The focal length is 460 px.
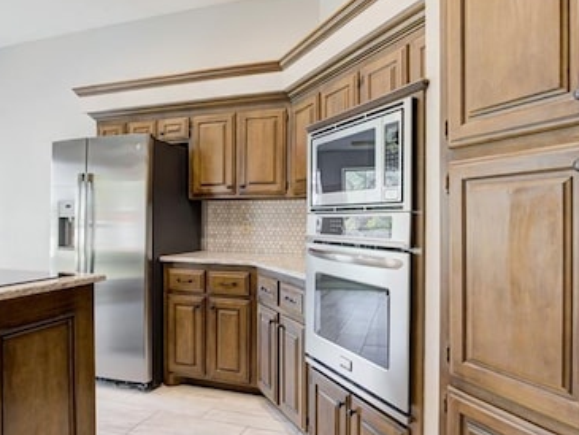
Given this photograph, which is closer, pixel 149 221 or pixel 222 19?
pixel 149 221

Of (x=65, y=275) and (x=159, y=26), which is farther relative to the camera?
(x=159, y=26)

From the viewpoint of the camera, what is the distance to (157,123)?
4052 mm

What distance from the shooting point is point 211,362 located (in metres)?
3.47

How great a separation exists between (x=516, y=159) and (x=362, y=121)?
918mm

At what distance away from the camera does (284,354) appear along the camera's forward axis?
296 centimetres

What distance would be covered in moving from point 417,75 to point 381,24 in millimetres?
399

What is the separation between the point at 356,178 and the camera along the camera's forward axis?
7.08 ft

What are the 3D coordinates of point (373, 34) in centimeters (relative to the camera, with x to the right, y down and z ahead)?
(46, -99, 251)

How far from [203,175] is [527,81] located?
3.00m

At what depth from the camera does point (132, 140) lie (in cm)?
352

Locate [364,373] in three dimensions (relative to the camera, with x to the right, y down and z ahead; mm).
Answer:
(326, 683, 2033)

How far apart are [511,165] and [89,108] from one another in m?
4.04

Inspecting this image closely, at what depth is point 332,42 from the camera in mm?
2939

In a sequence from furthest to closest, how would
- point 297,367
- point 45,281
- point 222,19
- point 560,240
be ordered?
1. point 222,19
2. point 297,367
3. point 45,281
4. point 560,240

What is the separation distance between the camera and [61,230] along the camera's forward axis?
380cm

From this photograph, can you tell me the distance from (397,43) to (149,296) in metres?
2.48

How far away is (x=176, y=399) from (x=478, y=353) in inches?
103

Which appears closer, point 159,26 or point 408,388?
point 408,388

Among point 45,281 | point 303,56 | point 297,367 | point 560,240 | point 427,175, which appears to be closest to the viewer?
point 560,240

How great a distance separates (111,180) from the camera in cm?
358

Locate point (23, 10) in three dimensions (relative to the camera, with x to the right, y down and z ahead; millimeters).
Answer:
(-2441, -1896, 4239)

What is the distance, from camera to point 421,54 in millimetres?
2218
